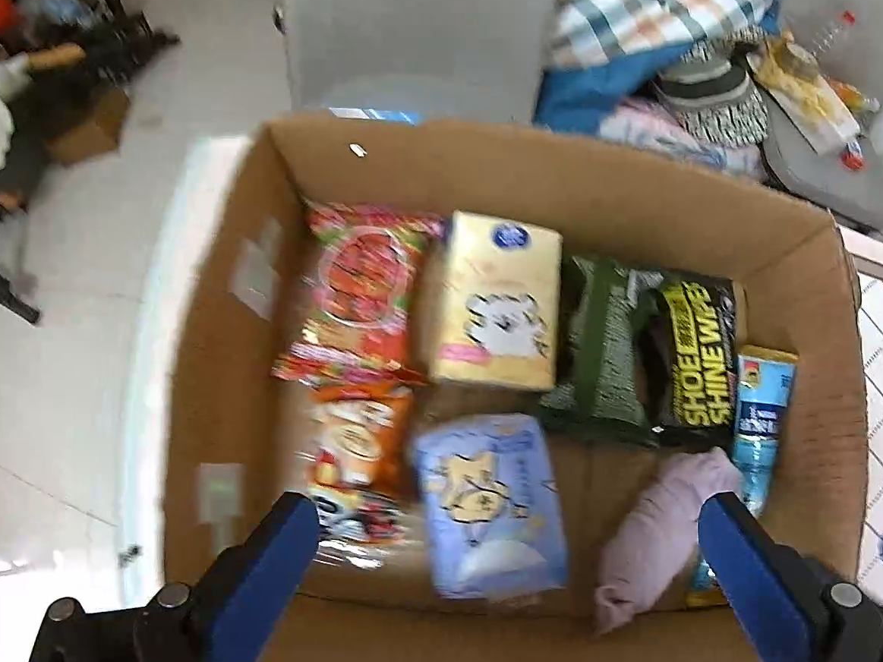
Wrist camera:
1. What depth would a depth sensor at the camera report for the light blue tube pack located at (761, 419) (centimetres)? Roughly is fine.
24 centimeters
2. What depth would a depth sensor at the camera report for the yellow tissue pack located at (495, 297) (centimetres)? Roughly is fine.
23 centimeters
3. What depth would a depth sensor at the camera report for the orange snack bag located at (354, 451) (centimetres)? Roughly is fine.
21 centimeters
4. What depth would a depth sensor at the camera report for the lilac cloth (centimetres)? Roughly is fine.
22 centimeters
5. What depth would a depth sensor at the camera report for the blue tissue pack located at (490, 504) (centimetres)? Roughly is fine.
23 centimeters
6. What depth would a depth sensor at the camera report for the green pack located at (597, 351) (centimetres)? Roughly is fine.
23 centimeters
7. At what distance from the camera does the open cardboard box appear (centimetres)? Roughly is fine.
18 centimeters
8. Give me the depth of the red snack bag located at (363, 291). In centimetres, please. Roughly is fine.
24 centimeters
